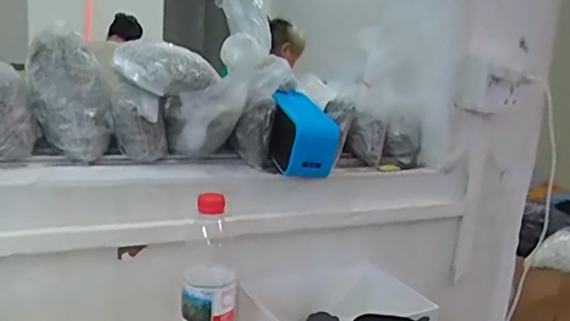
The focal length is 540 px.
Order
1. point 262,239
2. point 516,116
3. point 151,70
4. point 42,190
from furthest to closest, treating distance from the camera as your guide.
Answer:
point 516,116 → point 262,239 → point 151,70 → point 42,190

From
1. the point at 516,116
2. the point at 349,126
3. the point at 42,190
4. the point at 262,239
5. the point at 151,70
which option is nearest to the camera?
the point at 42,190

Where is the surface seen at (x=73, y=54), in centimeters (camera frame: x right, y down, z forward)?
(-25.7, -12.8, 66.2)

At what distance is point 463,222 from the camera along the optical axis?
0.917m

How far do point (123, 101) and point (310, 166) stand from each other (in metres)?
0.255

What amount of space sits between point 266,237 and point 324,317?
15.8 cm

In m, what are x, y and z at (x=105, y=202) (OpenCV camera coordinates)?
(-0.208, 0.049, 0.632)

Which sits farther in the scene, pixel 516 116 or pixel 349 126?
pixel 516 116

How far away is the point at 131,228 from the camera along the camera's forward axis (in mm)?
652

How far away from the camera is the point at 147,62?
26.33 inches

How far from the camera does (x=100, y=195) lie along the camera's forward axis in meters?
0.627

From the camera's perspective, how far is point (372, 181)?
32.22 inches

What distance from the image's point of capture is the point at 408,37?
0.864 metres

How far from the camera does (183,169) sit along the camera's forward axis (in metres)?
0.712

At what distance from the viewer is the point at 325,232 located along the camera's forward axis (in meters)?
0.804

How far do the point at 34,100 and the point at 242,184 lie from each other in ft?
0.902

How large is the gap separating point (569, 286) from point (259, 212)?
1.150 meters

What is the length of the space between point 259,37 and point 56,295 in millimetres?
430

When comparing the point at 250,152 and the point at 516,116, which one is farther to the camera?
the point at 516,116

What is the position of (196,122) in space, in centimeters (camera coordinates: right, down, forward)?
(-11.4, -4.9, 70.0)

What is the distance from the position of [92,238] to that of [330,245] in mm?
341

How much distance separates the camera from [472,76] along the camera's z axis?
30.94 inches

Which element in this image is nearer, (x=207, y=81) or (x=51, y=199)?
(x=51, y=199)
